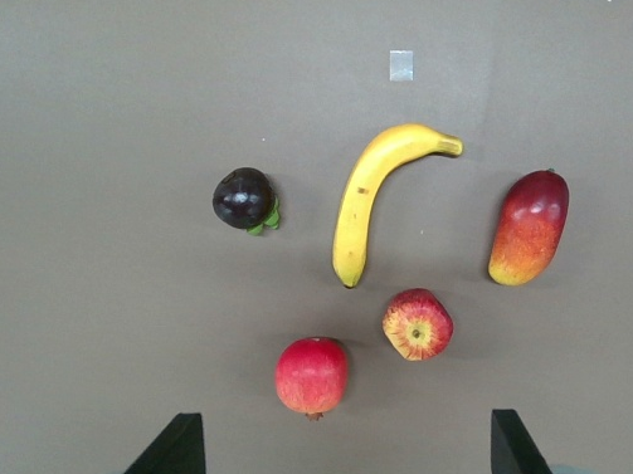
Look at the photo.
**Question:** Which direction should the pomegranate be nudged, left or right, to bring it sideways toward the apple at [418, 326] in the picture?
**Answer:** right

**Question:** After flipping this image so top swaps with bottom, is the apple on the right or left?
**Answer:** right

